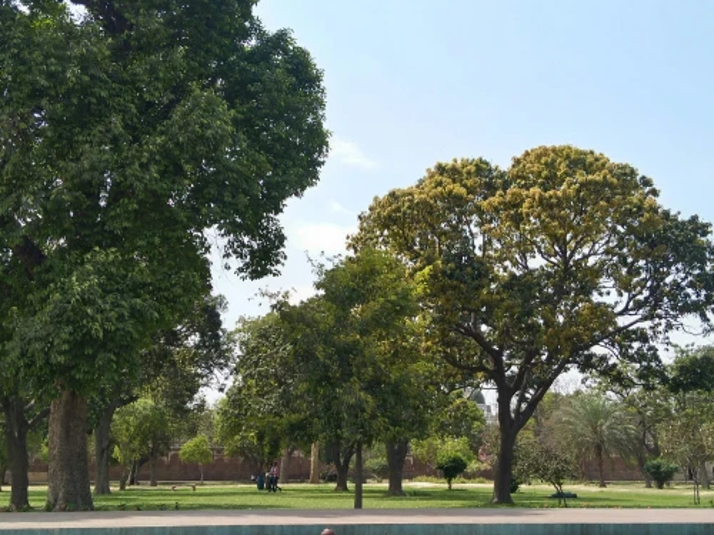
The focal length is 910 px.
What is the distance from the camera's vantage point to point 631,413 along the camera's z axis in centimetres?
6306

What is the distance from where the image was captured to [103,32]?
20727 millimetres

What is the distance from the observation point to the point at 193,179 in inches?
785

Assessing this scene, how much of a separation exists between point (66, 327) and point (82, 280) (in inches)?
39.1

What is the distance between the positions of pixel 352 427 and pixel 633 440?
149 feet

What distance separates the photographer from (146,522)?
15.8m

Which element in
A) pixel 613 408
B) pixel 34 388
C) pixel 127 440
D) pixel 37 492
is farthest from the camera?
pixel 613 408

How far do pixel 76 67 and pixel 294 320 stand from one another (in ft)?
29.5

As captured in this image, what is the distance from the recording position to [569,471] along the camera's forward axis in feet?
101

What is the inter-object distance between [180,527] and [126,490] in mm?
37254

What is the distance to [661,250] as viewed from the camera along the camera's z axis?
2900 cm

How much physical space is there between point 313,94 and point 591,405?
46204 mm

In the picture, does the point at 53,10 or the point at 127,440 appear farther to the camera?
the point at 127,440

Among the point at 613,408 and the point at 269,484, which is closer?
the point at 269,484

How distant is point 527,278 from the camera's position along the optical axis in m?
28.9

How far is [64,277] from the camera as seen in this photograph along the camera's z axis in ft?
60.6

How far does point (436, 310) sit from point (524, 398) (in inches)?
237

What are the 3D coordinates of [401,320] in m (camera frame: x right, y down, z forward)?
(1.26, 1.49, 25.59)

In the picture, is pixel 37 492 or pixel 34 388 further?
pixel 37 492

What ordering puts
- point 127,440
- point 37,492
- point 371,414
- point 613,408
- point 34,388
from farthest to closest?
point 613,408, point 127,440, point 37,492, point 371,414, point 34,388

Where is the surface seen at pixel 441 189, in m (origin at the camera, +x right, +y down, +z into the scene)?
(2.82, -2.61, 30.29)

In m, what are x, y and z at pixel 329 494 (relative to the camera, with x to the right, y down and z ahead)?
(-1.25, 10.12, 40.32)

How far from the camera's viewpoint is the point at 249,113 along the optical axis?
21952 mm
